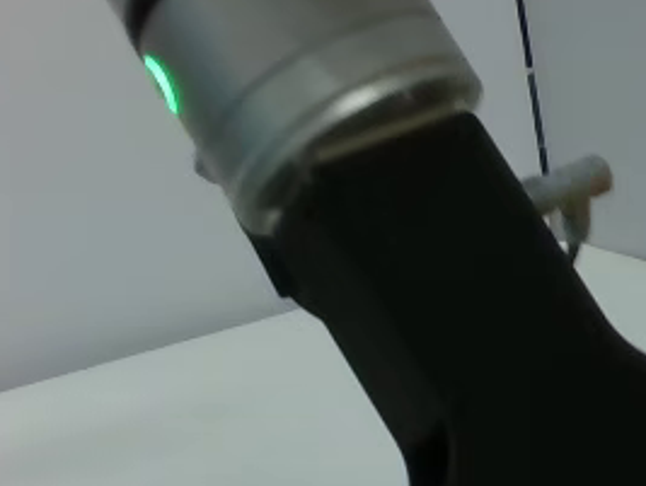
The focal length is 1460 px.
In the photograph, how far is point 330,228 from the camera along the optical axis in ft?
0.823

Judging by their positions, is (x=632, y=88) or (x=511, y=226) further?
(x=632, y=88)

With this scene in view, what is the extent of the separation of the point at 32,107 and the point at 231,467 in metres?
0.278

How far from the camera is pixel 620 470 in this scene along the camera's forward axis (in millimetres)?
242

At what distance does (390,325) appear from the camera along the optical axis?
0.245 m

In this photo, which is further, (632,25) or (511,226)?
(632,25)

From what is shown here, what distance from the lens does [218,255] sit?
87.4 cm

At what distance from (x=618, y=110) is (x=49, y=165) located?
0.319m

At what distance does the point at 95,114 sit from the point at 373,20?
1.957ft

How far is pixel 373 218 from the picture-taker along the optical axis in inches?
9.83

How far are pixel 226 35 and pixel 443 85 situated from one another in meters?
0.039

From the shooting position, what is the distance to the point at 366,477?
1.974 feet

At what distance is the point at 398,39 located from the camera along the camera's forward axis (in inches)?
10.21

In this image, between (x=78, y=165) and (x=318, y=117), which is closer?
(x=318, y=117)

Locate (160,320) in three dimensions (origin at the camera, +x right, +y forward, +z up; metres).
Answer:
(-0.094, 0.872, -0.046)

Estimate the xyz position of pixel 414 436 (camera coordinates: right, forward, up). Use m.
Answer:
(0.015, 0.247, -0.033)

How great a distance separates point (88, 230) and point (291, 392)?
0.184m

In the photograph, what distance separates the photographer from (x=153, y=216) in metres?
0.860

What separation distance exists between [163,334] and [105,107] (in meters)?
0.135

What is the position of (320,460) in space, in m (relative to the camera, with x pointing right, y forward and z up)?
(-0.001, 0.630, -0.094)

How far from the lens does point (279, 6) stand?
0.259 meters
